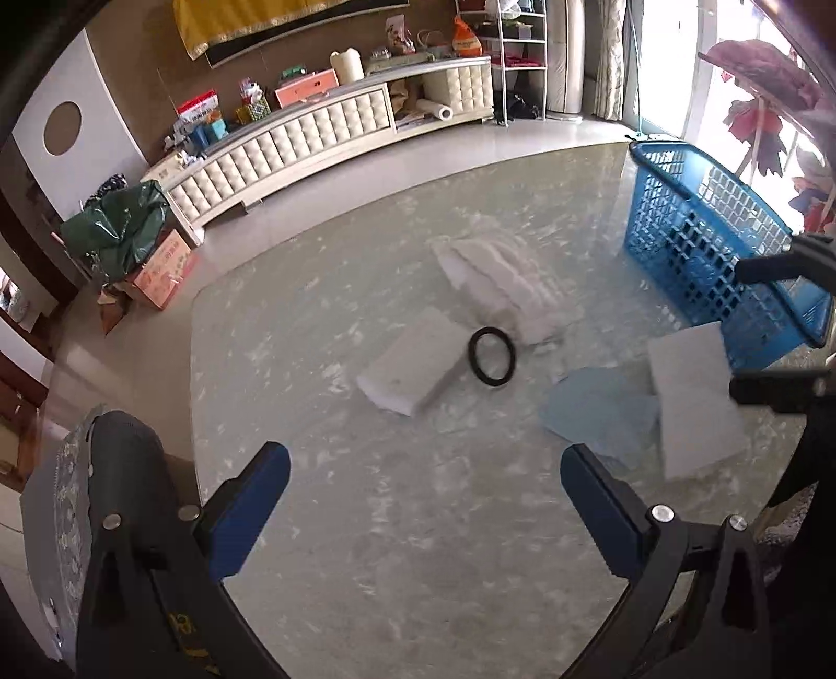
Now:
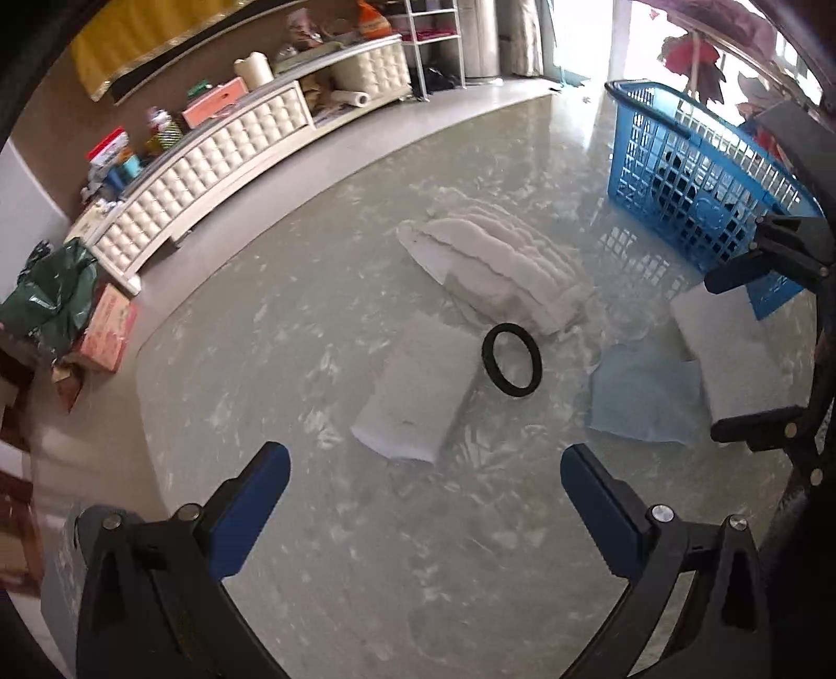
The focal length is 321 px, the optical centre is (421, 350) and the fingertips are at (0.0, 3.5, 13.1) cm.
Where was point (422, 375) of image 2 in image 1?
[419, 353]
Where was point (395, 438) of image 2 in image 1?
[386, 393]
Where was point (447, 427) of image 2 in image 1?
[425, 394]
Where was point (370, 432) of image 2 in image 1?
[370, 384]
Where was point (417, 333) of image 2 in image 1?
[426, 322]
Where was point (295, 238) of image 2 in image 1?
[353, 230]
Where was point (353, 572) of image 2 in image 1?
[324, 491]
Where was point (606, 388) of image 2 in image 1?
[565, 398]
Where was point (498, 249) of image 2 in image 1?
[505, 271]
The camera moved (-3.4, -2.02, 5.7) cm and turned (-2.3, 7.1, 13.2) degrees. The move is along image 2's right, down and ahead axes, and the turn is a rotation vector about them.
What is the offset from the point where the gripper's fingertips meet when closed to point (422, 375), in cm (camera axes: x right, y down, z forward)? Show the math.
Same point in image 1: (419, 353)
Lens distortion: small
Without the rotation = (419, 353) rotated by (2.3, -7.1, -13.2) degrees = (379, 345)
Disparity in x = 379 - 422 = -43 px
Pixels from centre = 379 - 421 = -42 px
Depth = (focal length * move right - pixels from centre * move ahead) / disparity = (321 * (-3.4) - (-42) * 5.7) / (-43) = (-1091.4 - (-239.4)) / (-43) = -852 / (-43) = 19.8 cm
Right of the camera = (x - centre x) * depth / focal length = (422 - 421) * 19.8 / 321 = 0.1 cm
Down from the camera = (y - centre y) * depth / focal length = (375 - 350) * 19.8 / 321 = 1.5 cm
From the fingertips = (right, down, depth) - fingertips = (0.1, 1.5, 19.8) - (0.0, 3.5, 13.1) = (0.1, -2.0, 6.7) cm
If I closed now, would that point be between the fingertips? no
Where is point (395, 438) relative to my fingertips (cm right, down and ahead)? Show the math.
Same point in image 1: (386, 393)
Lens distortion: small
Without the rotation = (386, 393) rotated by (2.3, -7.1, -13.2) degrees = (355, 392)
Disparity in y = 392 - 438 = -46 px
Pixels from centre = 392 - 350 = 42 px
Depth = (focal length * move down - pixels from centre * move ahead) / disparity = (321 * (-2.02) - 42 * 5.7) / (-46) = (-648.42 - 239.4) / (-46) = -887.82 / (-46) = 19.3 cm
Right of the camera: about -1.6 cm
Down from the camera: about 5.5 cm
From the fingertips = (right, down, depth) - fingertips = (-1.6, 5.5, 19.3) - (0.0, 3.5, 13.1) = (-1.6, 2.0, 6.2) cm
If I closed now, would that point be between the fingertips? no
